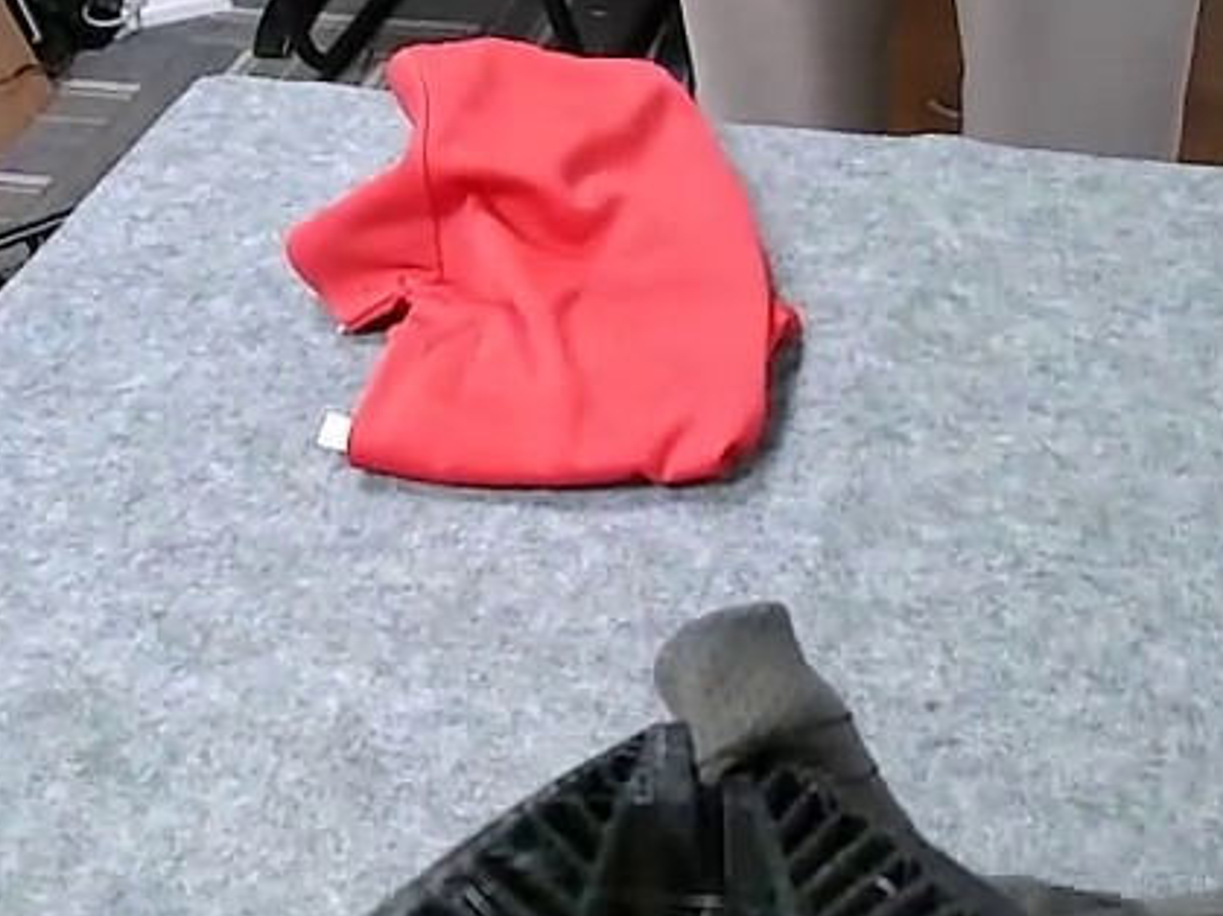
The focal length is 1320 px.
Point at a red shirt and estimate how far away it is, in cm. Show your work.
Position in the image: (550, 258)
Edge pixels: (290, 264), (769, 264)
Size in pixels = 769 - 290 = 479 px
Physical size ≈ 22.7 cm
Distance = focal length × physical size / size in pixels = 1320 × 22.7 / 479 = 62.6 cm
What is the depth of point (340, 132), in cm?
71.1
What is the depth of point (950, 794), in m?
0.425
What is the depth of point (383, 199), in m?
0.615
